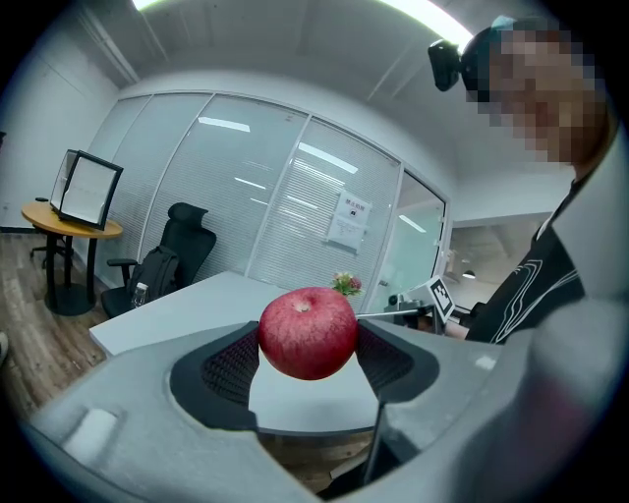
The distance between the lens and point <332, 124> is 1234 millimetres.
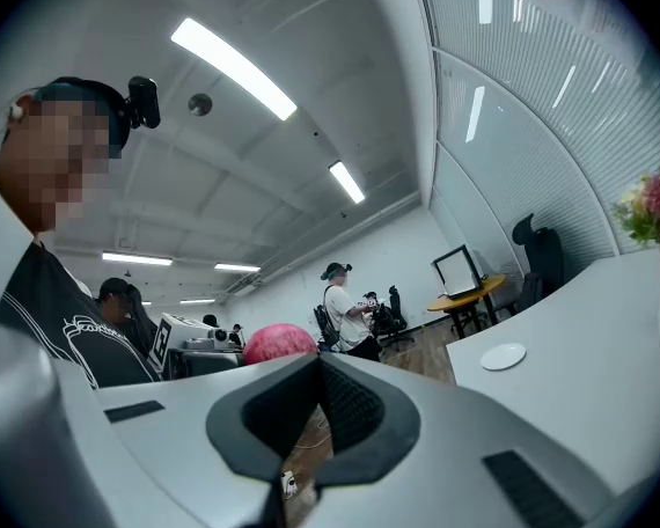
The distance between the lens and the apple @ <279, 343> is 142 millimetres.
